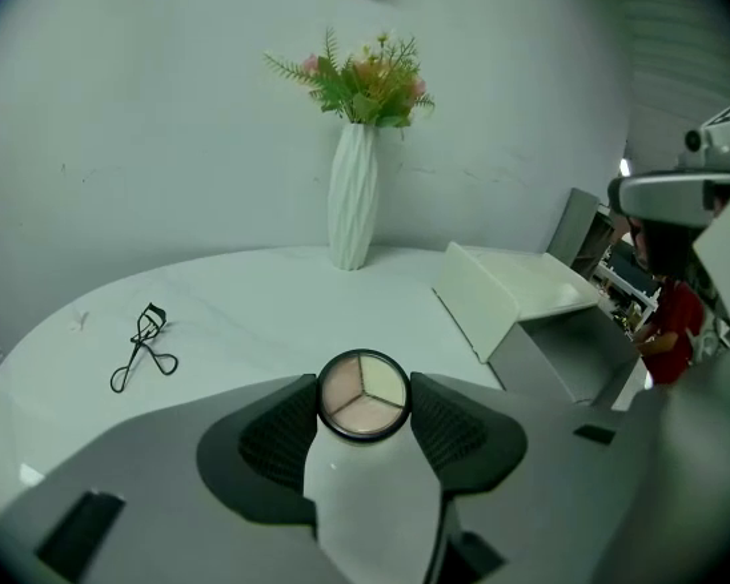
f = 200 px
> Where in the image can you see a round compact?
(361, 398)
